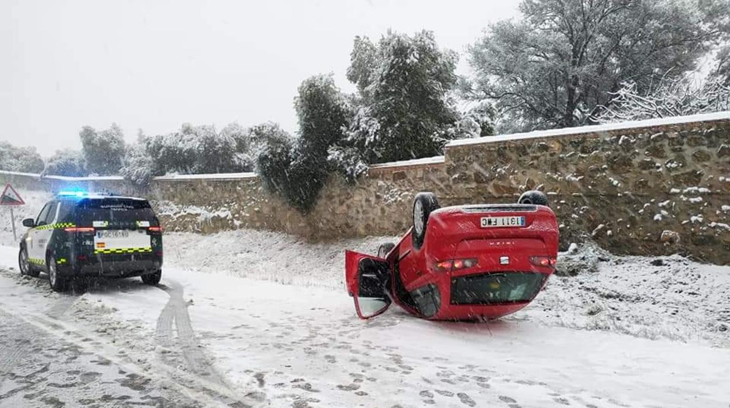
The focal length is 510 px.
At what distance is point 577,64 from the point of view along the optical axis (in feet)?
63.2

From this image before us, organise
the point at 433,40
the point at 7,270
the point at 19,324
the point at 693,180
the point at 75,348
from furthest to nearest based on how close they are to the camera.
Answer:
1. the point at 433,40
2. the point at 7,270
3. the point at 693,180
4. the point at 19,324
5. the point at 75,348

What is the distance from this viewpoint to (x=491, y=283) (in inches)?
202

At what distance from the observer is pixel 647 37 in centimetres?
1841

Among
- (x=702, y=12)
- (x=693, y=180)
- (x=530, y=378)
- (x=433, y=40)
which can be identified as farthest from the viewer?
(x=702, y=12)

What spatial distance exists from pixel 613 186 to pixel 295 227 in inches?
378

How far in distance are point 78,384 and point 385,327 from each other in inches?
121

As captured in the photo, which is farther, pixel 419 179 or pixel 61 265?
pixel 419 179

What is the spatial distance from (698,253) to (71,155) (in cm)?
4228

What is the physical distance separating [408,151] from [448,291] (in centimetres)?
953

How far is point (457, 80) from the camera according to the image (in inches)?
622

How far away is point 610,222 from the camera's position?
8.86m

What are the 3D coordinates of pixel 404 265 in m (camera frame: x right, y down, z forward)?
(0.48, 0.74, 6.20)

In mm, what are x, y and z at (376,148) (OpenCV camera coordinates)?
(329, -1534, 14070)

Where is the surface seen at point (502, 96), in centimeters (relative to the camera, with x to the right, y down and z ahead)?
(549, -432, 2052)

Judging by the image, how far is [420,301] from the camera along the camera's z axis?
598 cm

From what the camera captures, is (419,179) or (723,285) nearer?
(723,285)

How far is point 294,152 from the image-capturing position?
15.3 meters

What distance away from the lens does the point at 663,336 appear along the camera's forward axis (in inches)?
213

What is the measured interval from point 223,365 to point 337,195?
10319 mm

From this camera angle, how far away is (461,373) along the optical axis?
4.19 meters

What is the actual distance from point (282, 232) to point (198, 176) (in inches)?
215

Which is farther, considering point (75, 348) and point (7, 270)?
point (7, 270)
